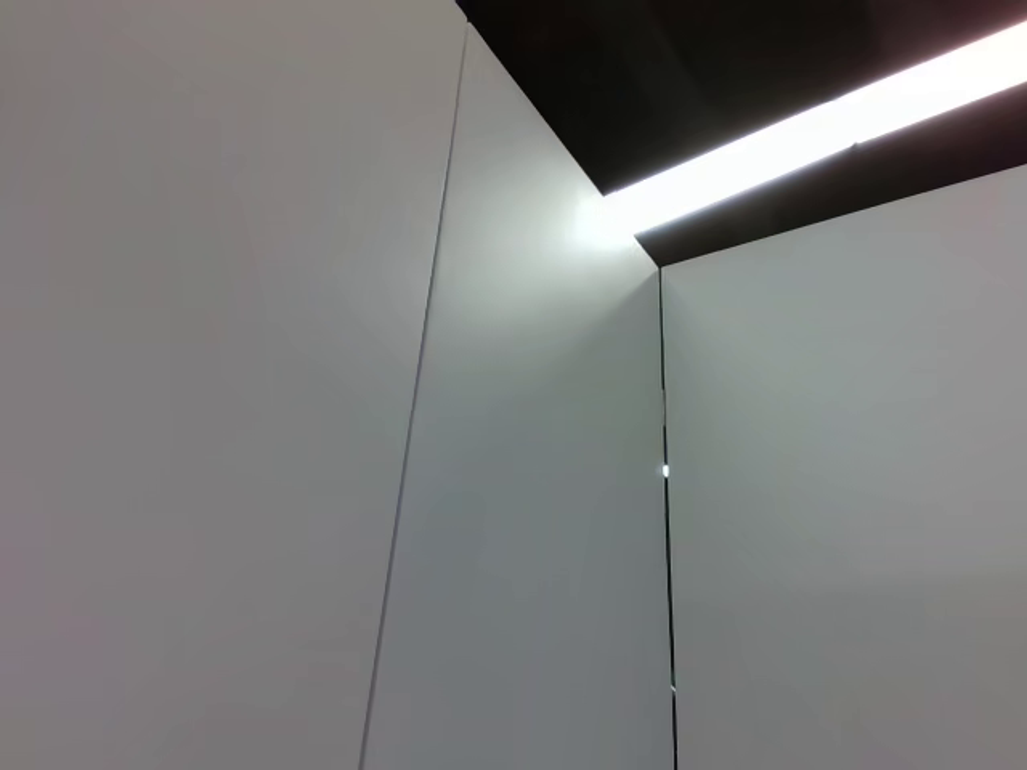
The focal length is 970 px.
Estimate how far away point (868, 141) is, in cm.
292.9
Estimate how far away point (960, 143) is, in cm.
292.4
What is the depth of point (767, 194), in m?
3.306
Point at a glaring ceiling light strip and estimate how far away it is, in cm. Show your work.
Position in the image: (835, 122)
Edge pixels: (804, 113), (823, 159)
Size in the image = sqrt((823 - 804)**2 + (159 - 113)**2) = 50 px
Physical size ~ 14.6 cm
Depth = focal length * physical size / size in the image = 970 * 14.6 / 50 = 283.2 cm
